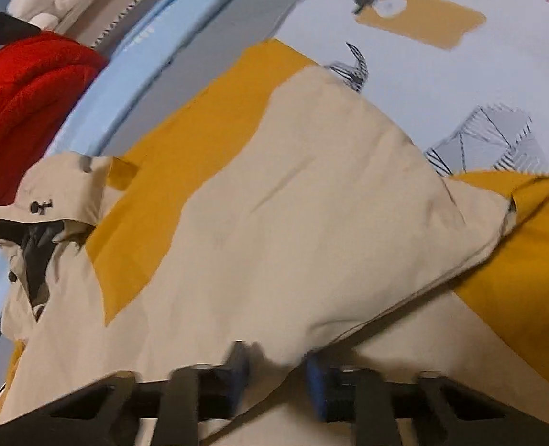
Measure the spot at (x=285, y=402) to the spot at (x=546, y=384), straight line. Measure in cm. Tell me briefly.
The vector from the spot at (x=285, y=402) to the spot at (x=546, y=384) has a length of 11.6cm.
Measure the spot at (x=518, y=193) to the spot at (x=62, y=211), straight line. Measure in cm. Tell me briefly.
The vector from the spot at (x=518, y=193) to the spot at (x=62, y=211) has a length of 36.1cm.
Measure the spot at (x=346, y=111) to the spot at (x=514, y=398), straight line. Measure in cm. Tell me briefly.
The vector from the spot at (x=346, y=111) to the spot at (x=514, y=398) has a length of 16.6cm.
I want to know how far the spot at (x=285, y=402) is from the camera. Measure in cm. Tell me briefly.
The range from the camera to the spot at (x=285, y=402) is 14.3cm.
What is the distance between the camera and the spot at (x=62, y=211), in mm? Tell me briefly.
The spot at (x=62, y=211) has a depth from the camera of 306mm.
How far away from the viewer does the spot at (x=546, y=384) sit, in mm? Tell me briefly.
The spot at (x=546, y=384) is at a depth of 104mm.
